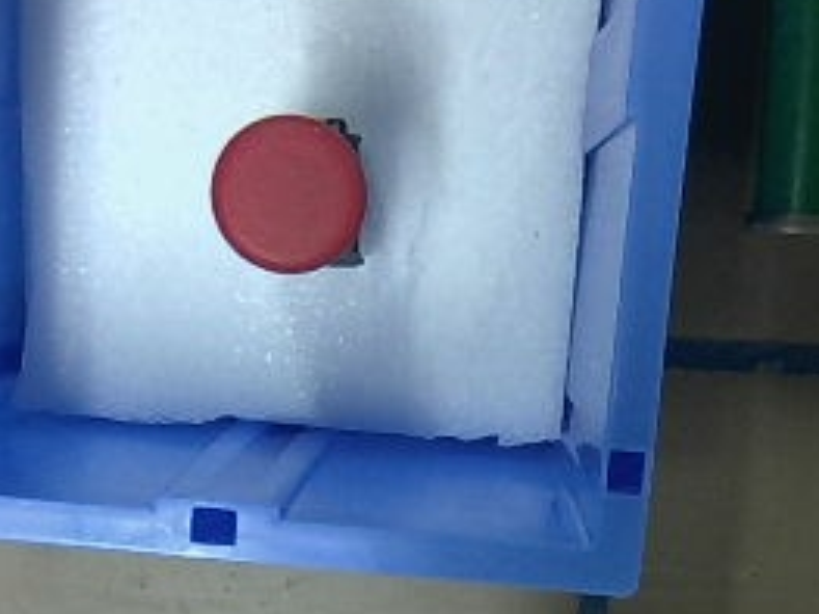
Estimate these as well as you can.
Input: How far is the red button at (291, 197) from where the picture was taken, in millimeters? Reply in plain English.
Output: In camera coordinates, the red button at (291, 197) has a depth of 352 mm.
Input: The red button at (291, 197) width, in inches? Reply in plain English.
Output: The physical width of the red button at (291, 197) comes out to 1.5 in.
